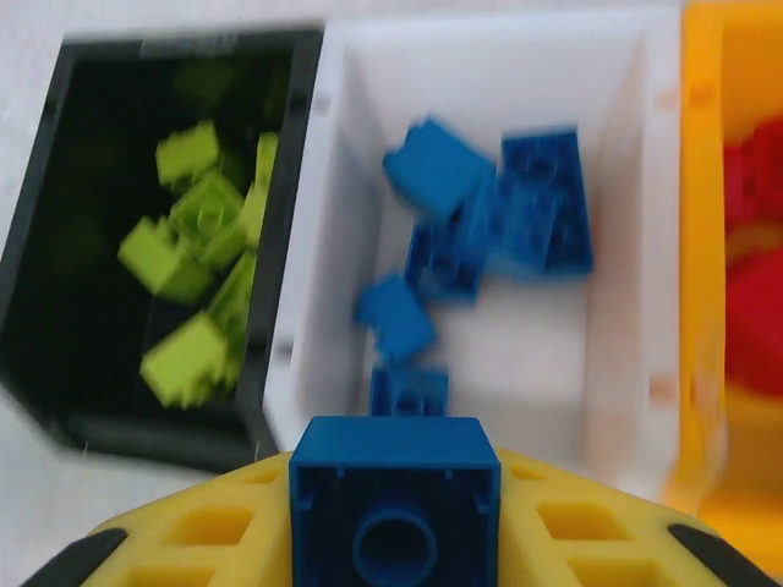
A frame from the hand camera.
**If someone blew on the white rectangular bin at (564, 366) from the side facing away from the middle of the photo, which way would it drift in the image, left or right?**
left

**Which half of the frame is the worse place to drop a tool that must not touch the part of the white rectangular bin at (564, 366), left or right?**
right

